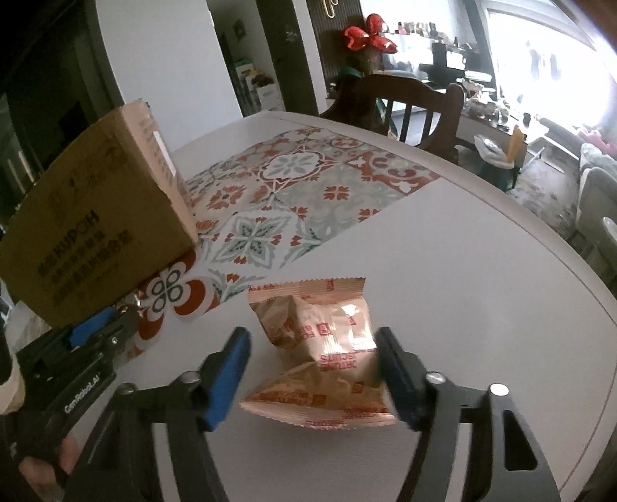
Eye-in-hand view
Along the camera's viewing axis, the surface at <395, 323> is 5 in out.
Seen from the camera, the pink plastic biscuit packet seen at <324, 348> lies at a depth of 4 in.
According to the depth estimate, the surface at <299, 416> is 3 in from the camera.
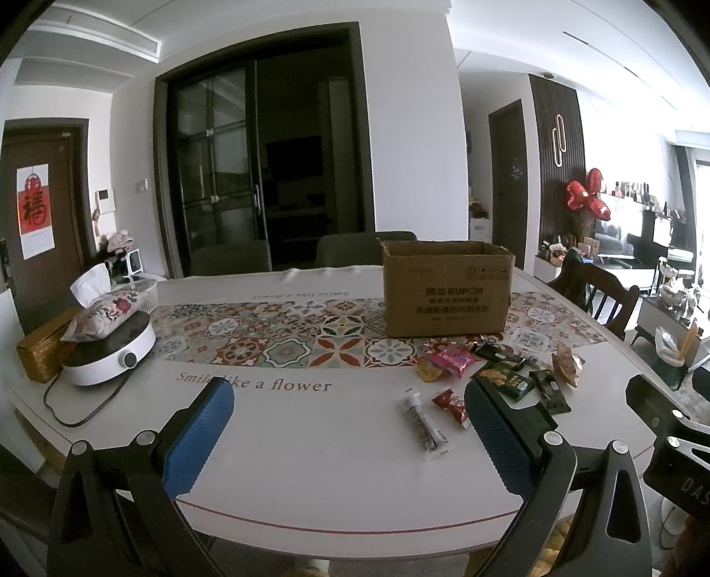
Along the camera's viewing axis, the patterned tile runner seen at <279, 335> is 21 in out.
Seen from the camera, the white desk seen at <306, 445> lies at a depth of 11 in.
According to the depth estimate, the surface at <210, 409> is 3 in from the camera.
